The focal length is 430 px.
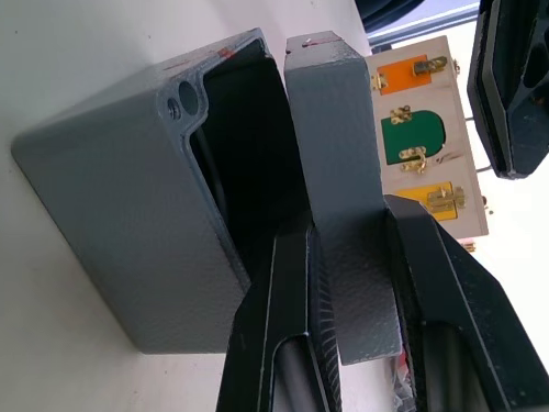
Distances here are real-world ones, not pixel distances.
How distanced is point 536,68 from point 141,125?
0.329 ft

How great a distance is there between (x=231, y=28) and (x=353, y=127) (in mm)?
161

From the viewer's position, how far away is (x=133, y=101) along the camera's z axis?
87 mm

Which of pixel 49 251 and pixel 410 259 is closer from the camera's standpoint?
pixel 410 259

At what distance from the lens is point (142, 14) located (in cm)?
14.3

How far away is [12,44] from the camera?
9.4 cm

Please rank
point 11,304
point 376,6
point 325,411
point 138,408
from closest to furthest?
point 325,411 < point 11,304 < point 138,408 < point 376,6

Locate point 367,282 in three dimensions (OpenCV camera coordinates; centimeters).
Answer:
(2.1, 1.7, 9.6)

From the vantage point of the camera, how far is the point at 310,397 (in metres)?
0.066

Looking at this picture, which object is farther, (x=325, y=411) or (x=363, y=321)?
(x=363, y=321)

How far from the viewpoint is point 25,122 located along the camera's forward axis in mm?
96

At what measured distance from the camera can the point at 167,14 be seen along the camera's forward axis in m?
0.159

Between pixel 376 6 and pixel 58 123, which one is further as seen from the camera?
pixel 376 6

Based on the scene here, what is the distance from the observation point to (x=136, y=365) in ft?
0.412

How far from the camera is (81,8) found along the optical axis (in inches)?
4.55

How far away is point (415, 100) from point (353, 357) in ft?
1.355

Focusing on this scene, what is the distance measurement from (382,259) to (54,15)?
9.9 cm

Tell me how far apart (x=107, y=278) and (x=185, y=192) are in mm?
37

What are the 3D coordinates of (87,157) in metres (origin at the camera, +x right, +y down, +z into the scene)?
(-0.040, -0.010, 0.093)

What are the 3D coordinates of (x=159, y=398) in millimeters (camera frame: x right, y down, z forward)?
(-36, 60, 136)

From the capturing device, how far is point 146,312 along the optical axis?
11.4 cm

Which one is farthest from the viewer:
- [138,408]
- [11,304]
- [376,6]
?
[376,6]

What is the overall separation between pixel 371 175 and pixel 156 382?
9.5 cm
